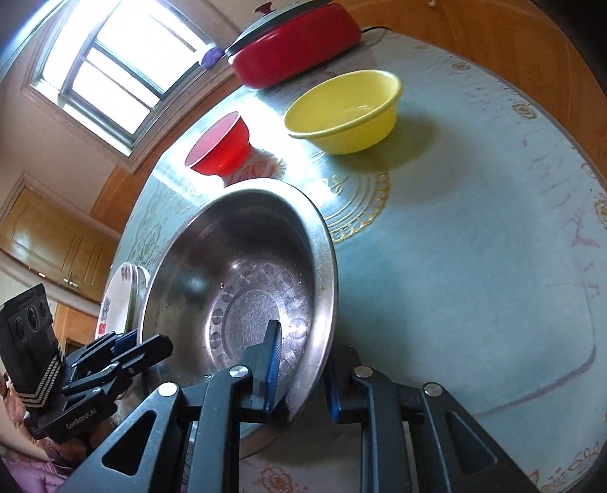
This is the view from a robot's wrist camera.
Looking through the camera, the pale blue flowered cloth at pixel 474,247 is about 110 millimetres away.
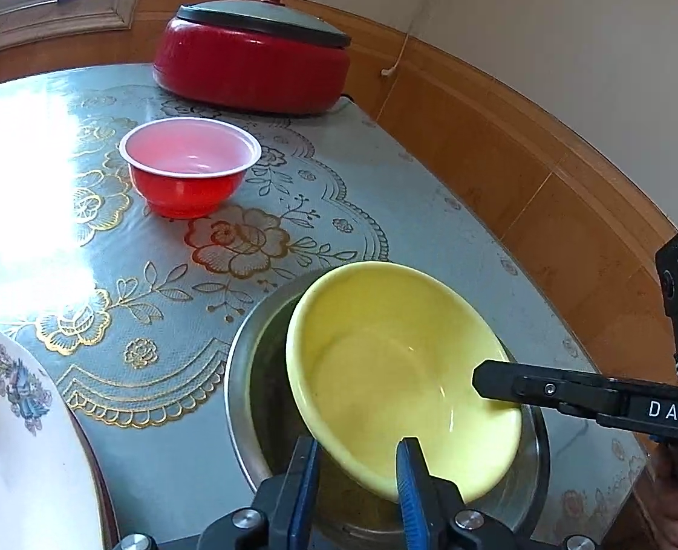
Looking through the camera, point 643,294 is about 778 millimetres away.
